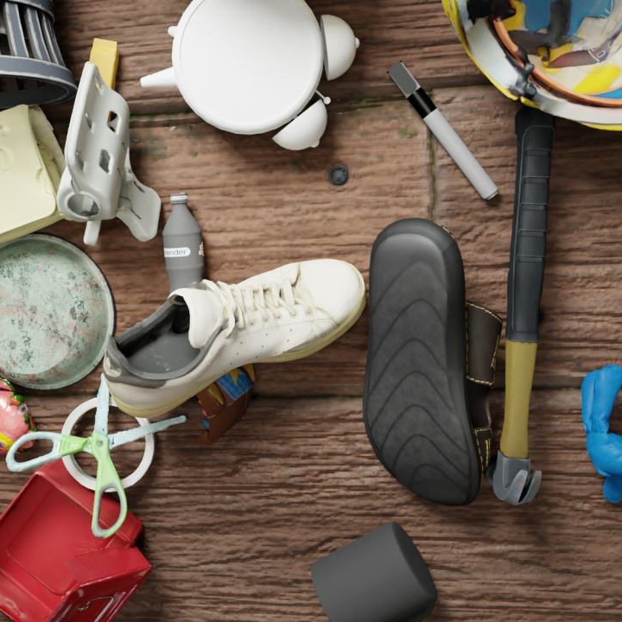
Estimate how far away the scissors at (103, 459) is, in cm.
74.3
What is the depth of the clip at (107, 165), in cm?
67.9
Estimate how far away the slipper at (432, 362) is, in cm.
69.1
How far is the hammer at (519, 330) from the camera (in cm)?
65.9
